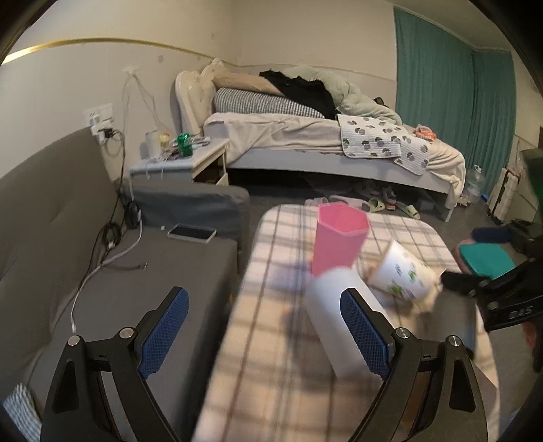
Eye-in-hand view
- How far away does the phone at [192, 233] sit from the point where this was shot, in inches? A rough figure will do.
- Its depth is about 26 inches.
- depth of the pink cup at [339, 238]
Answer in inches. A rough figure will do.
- It's about 8 inches away.
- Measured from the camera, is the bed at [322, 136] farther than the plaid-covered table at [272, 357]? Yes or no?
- yes
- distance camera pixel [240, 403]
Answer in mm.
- The depth is 146 millimetres.
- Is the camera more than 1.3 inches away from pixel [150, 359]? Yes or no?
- yes
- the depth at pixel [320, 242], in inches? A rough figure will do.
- 9 inches or so.
